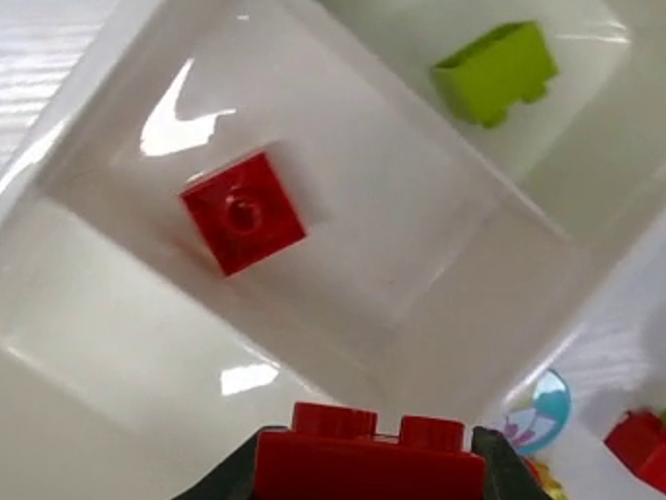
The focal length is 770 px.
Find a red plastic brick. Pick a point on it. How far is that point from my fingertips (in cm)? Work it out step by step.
Where the fingertips would meet: pixel (358, 446), depth ≈ 14.9 cm
Red plastic brick: pixel (240, 207), depth ≈ 25.7 cm
Ahead = object depth − fingertip depth = 25.7 − 14.9 = 10.8 cm
Right of the fingertips ≈ -4.4 cm
Down from the fingertips ≈ -6.8 cm
Distance = √(ahead² + right² + down²) = √(10.8² + (-4.4)² + (-6.8)²) = 13.5 cm
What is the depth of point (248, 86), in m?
0.262
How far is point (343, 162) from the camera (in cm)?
27.8
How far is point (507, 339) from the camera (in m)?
0.236
